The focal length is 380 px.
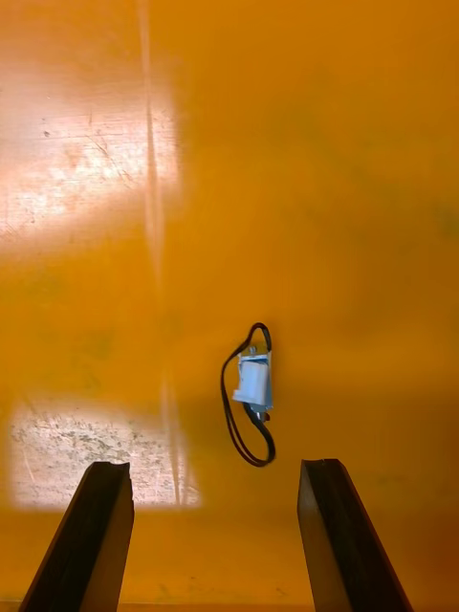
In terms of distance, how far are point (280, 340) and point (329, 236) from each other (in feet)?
0.13

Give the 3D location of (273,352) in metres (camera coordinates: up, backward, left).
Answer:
(-0.020, -0.134, -0.019)

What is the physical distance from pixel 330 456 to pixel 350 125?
11.9cm

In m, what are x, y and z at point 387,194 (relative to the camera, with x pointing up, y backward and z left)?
(0.033, -0.119, -0.053)

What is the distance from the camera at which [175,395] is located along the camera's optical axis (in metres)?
0.14

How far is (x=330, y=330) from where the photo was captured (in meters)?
0.13

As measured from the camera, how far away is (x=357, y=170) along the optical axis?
11.7 cm

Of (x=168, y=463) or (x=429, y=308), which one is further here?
(x=168, y=463)

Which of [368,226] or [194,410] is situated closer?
[368,226]

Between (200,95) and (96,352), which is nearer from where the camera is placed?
(200,95)

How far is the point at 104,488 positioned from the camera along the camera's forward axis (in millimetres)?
88

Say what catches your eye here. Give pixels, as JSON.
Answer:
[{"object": "small black cable", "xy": [270, 444]}]

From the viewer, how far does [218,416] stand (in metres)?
0.14

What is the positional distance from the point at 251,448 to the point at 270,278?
0.222 feet

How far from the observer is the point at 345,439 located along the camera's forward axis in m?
0.14

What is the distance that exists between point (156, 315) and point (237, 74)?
0.08m

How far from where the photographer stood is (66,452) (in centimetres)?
15.0

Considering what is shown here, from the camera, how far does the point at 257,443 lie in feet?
0.48
